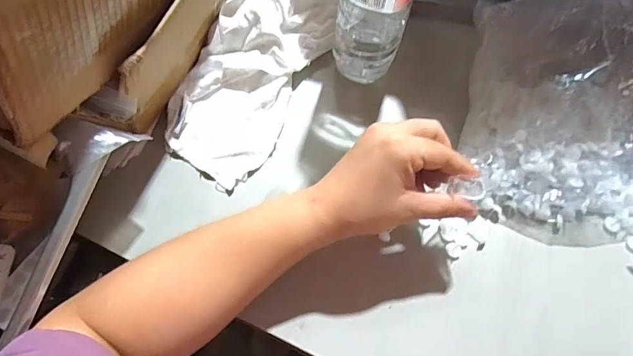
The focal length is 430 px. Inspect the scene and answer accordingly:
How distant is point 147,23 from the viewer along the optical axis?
32.8 centimetres

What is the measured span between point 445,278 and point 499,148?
0.410 feet

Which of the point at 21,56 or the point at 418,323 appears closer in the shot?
the point at 21,56

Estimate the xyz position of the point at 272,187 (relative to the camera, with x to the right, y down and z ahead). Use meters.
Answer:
(-0.042, 0.009, 0.407)

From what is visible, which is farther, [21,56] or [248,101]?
[248,101]

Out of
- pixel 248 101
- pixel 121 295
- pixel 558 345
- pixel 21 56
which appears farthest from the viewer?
pixel 248 101

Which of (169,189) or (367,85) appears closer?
(169,189)

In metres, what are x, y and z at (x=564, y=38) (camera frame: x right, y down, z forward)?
(0.204, -0.116, 0.370)

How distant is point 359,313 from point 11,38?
0.316 m

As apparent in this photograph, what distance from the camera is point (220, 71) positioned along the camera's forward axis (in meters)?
0.427

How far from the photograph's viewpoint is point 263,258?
0.313 m

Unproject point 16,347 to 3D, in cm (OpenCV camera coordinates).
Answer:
(-19.3, 10.9, 26.3)

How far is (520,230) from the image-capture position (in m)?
0.400

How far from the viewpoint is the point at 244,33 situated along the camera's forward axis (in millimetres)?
431

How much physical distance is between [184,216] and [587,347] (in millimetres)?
347

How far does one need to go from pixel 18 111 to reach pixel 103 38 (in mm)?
75

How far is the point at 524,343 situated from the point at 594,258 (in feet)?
0.332

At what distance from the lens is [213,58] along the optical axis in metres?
0.437

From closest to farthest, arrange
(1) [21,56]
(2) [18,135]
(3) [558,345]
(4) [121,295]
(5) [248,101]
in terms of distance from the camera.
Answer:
1. (1) [21,56]
2. (2) [18,135]
3. (4) [121,295]
4. (3) [558,345]
5. (5) [248,101]

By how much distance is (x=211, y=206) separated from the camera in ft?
1.298

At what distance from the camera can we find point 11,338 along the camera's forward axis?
0.887 feet

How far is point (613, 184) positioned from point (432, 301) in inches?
7.49

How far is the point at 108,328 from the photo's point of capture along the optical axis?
289 mm
